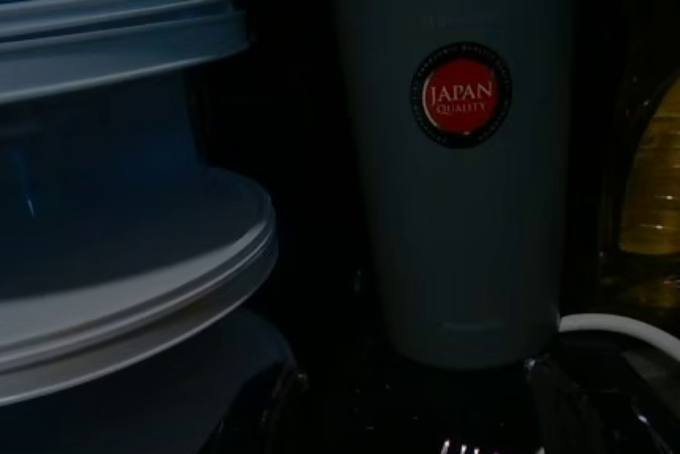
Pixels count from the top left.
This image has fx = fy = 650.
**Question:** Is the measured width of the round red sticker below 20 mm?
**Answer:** no

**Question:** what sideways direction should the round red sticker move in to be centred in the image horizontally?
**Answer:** left

